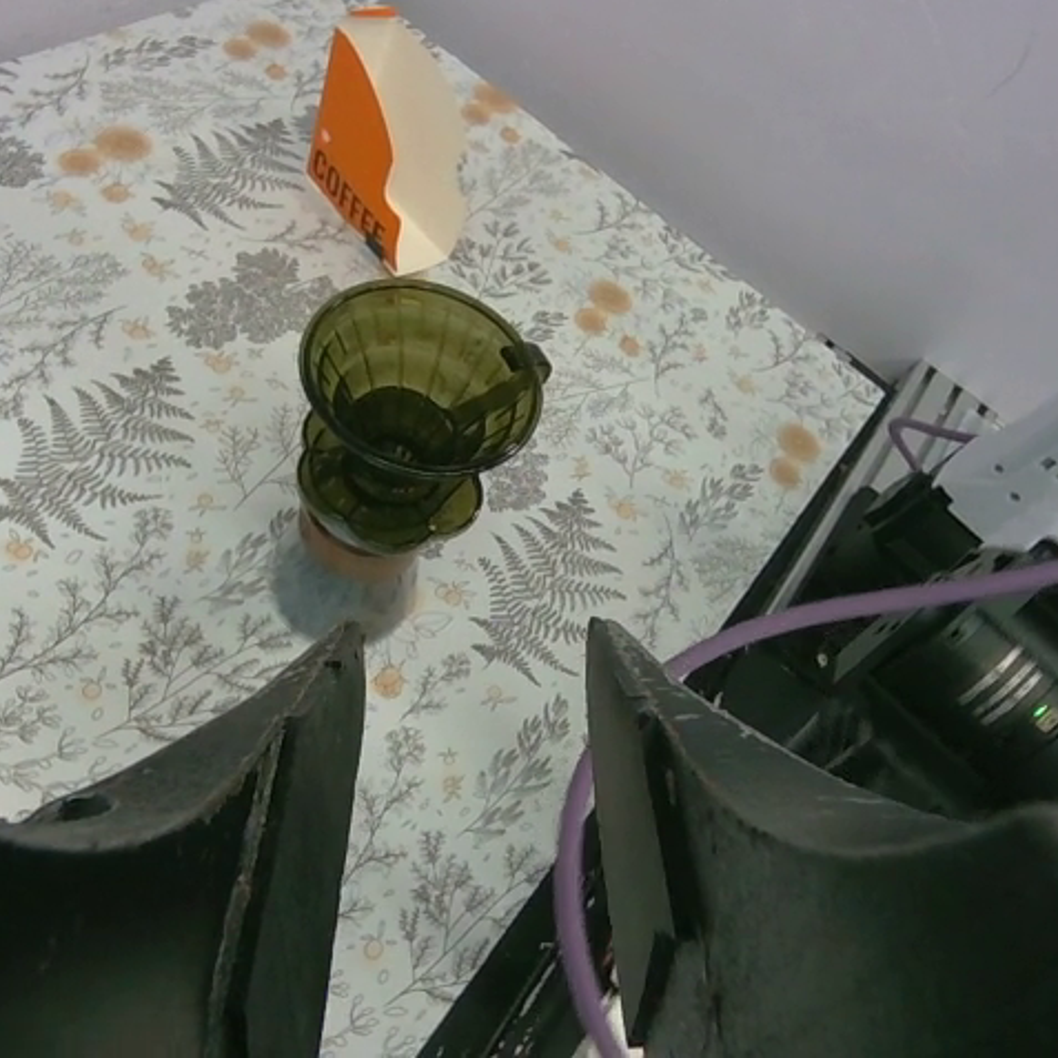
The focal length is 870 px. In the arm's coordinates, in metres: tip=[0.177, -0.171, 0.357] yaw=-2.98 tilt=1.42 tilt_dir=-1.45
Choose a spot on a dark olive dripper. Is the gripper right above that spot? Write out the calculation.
Dark olive dripper: at (422, 387)
Going straight down, the gripper lands at: (297, 921)
Gap right in the image ≈ 0.023 m
Gap up in the image ≈ 0.218 m
Image right, in the arm's axes = (cos(yaw), sin(yaw)) = (cos(-2.98), sin(-2.98)) = (-0.987, -0.161)
Image up, in the arm's axes = (-sin(yaw), cos(yaw)) = (0.161, -0.987)
Move = gap right · image right + gap up · image up = 0.023 · (-0.987, -0.161) + 0.218 · (0.161, -0.987) = (0.012, -0.219) m
Goal = tip + move = (0.177, -0.171) + (0.012, -0.219) = (0.189, -0.390) m
Length of the move = √(0.012² + (-0.219)²) = 0.219 m
Lined up (within 0.02 m)? 0.219 ≥ 0.02, so no
